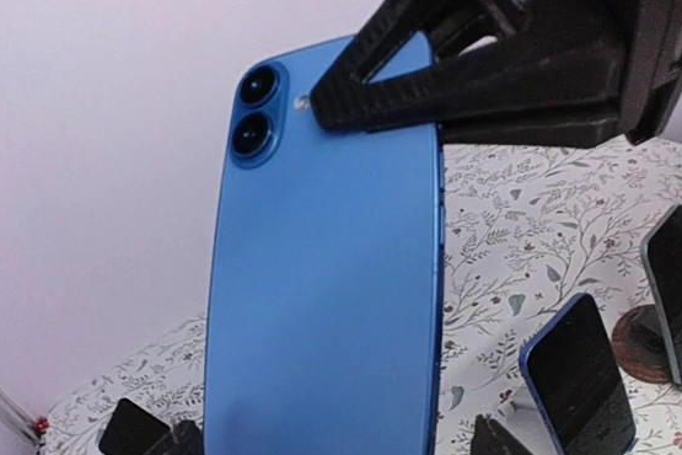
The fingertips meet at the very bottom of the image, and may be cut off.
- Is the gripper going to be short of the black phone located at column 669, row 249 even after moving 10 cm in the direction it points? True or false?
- True
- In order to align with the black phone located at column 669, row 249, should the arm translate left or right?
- Right, no doubt.
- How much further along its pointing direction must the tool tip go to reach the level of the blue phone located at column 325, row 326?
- The blue phone located at column 325, row 326: 0.8 in.
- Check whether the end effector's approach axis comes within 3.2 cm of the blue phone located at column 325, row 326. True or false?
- True
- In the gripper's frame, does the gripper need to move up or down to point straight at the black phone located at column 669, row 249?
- It's down in the gripper's frame.
